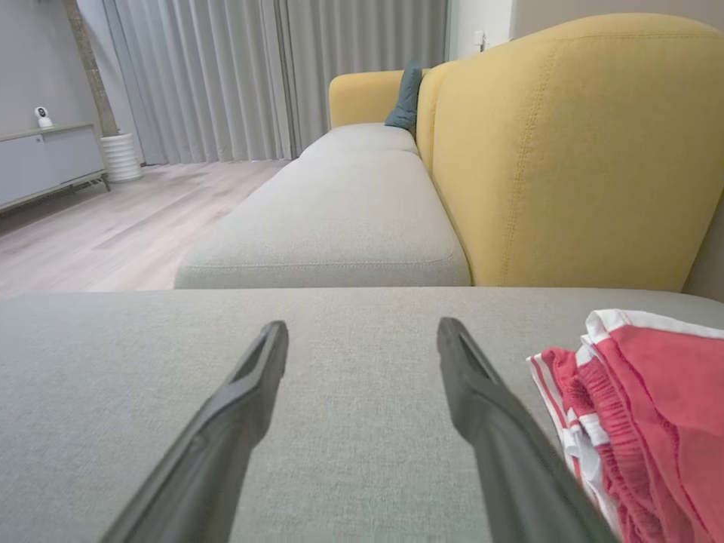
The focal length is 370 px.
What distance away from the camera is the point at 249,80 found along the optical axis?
139.00 inches

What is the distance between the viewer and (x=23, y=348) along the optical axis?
39.2cm

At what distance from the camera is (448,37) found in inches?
123.19

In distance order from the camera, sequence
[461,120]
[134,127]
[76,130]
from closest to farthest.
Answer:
1. [461,120]
2. [76,130]
3. [134,127]

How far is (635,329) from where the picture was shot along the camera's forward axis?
214mm

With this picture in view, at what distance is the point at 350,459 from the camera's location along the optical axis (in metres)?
0.243

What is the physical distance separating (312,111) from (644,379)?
12.559 feet

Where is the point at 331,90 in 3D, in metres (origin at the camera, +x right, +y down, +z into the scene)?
(-0.221, -1.299, 2.775)

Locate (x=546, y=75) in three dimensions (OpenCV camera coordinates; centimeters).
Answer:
(23.6, -25.2, 49.3)

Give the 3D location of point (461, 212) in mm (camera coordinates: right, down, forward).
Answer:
(217, -128, 827)

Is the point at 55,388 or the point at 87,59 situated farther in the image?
the point at 87,59

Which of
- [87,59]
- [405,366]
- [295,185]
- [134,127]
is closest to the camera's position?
[405,366]

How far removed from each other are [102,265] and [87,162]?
158.4cm

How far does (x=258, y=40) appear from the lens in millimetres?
3391

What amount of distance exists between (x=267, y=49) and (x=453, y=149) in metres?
3.139

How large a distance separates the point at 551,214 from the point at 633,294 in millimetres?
149

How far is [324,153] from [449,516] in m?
1.520

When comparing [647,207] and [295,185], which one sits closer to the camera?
[647,207]

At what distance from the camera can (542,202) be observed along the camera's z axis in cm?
53.1

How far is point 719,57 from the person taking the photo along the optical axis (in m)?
0.449

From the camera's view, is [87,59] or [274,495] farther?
[87,59]

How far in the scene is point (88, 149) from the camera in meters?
2.693

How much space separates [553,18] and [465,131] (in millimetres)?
663
